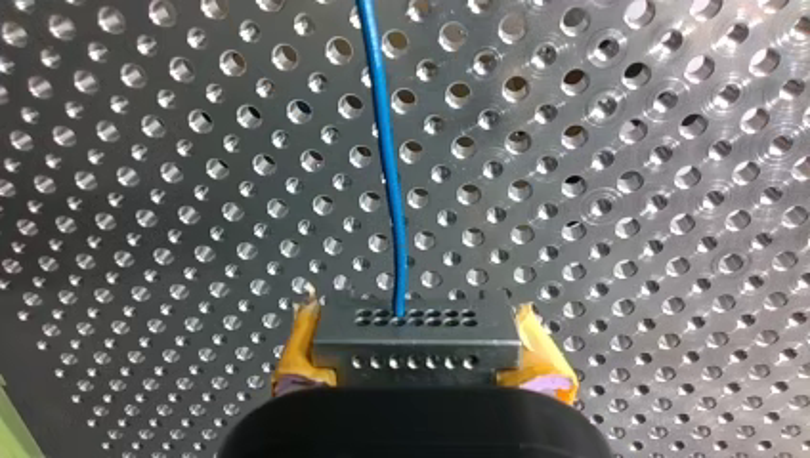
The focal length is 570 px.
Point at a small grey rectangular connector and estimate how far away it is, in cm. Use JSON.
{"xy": [446, 346], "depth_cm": 11.9}
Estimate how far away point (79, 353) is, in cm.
30.4
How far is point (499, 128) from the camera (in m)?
0.211
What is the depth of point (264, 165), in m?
0.234
